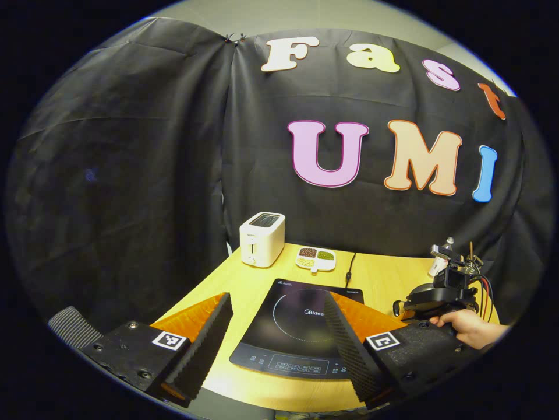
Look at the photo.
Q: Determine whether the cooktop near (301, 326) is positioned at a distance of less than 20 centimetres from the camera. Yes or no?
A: no
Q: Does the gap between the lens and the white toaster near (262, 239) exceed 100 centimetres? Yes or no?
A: no
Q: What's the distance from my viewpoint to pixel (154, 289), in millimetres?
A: about 557 millimetres
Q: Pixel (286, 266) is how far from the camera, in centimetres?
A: about 64.4 centimetres
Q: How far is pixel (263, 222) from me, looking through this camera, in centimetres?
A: about 69.2 centimetres
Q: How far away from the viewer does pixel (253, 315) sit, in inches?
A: about 15.6 inches
